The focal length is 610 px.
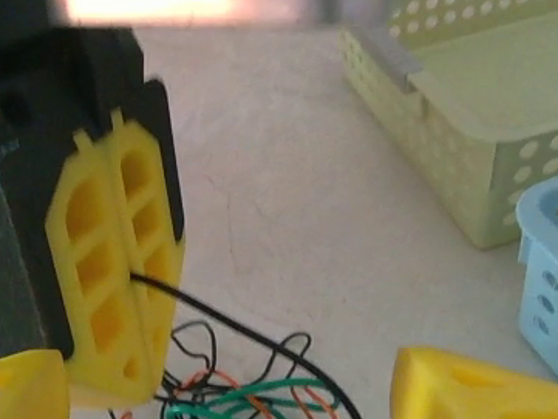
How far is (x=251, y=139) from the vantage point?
413 mm

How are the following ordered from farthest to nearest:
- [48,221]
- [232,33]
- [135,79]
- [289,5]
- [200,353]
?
1. [232,33]
2. [200,353]
3. [135,79]
4. [48,221]
5. [289,5]

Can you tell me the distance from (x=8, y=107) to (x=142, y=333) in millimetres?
56

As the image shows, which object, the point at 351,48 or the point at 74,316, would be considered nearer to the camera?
the point at 74,316

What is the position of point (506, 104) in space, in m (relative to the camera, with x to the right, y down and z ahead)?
(0.148, -0.070, 0.409)

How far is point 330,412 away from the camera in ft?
0.90

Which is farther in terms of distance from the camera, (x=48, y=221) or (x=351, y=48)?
(x=351, y=48)

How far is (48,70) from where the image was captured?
102 mm

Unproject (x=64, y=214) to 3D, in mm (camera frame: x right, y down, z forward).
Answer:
(-36, 1, 100)

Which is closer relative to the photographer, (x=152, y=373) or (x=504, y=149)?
(x=152, y=373)

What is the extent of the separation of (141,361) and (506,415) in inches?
2.97

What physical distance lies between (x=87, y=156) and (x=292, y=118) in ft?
1.07

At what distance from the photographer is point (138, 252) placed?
0.403 feet

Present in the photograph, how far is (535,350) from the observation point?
289 millimetres

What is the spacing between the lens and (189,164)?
0.40m

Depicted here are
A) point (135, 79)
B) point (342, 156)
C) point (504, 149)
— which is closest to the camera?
point (135, 79)

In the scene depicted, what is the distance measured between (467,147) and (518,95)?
0.15 metres

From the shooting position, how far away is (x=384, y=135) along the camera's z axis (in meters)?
0.40

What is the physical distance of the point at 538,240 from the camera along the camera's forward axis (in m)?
0.23

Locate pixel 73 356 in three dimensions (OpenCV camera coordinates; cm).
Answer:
(-3.6, 2.5, 10.5)

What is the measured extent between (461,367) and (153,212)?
0.07 metres

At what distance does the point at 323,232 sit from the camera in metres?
0.35

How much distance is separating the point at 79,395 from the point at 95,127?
4.9 cm
